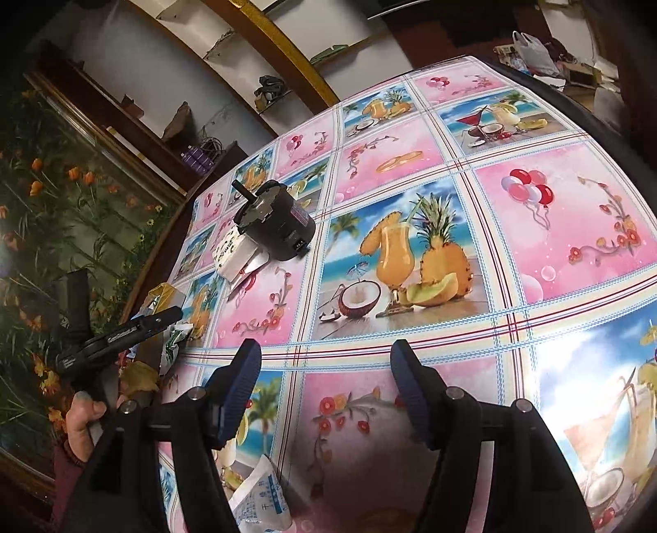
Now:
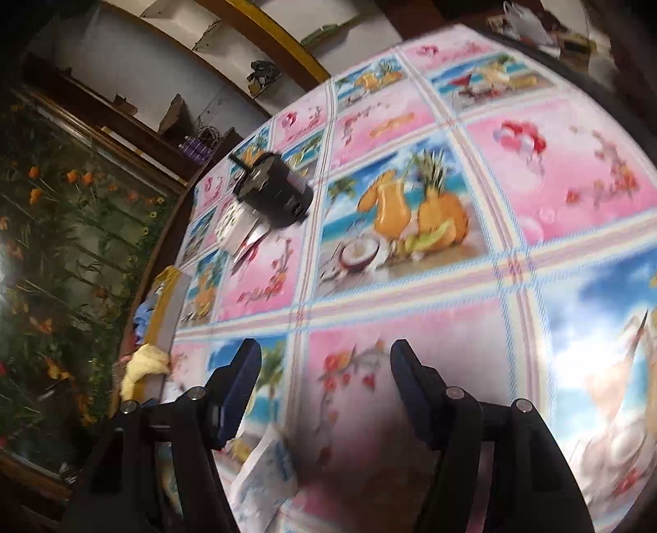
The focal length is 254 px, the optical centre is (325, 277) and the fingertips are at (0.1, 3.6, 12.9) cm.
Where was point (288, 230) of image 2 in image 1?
[287, 263]
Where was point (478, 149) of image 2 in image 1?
[486, 197]
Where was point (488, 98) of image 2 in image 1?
[498, 140]
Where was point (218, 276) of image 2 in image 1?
[214, 300]
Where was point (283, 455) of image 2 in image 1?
[276, 489]
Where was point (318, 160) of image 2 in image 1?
[322, 191]
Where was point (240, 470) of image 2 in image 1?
[231, 496]
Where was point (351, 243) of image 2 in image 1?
[352, 287]
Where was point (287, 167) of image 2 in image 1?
[291, 198]
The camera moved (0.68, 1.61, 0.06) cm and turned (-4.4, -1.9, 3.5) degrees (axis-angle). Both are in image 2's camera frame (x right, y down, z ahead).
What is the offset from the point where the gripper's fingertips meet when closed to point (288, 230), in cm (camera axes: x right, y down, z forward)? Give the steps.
In image 1: (287, 263)
Lens distortion: small
With the camera's turn undone = (287, 263) rotated by (4.4, 1.9, -3.5) degrees = (294, 246)
Shift in y = 246 - 230 = 16 px
Pixels from centre = 246 - 277 = -31 px
Depth = (focal length * move down - pixels from centre * move ahead) / shift = (254 * 1.61 - (-31) * 0.06) / 16 = (408.94 - (-1.86)) / 16 = 410.8 / 16 = 25.7 cm
Right of the camera ≈ -3.9 cm
Down from the camera ≈ -4.9 cm
Offset = (right, down, depth) - fingertips = (-3.9, -4.9, 25.7) - (0.1, 3.6, 12.9) = (-4.0, -8.5, 12.8) cm
Between the fingers? no
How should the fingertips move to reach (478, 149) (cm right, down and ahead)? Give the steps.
In image 1: (486, 197)
Lens distortion: too large to triangulate
Estimated depth ≈ 14.2 cm
Right of the camera ≈ 11.2 cm
Down from the camera ≈ -9.3 cm
Offset = (right, down, depth) - fingertips = (11.2, -9.3, 14.2) - (0.1, 3.6, 12.9) = (11.1, -12.9, 1.3) cm
Between the fingers? no
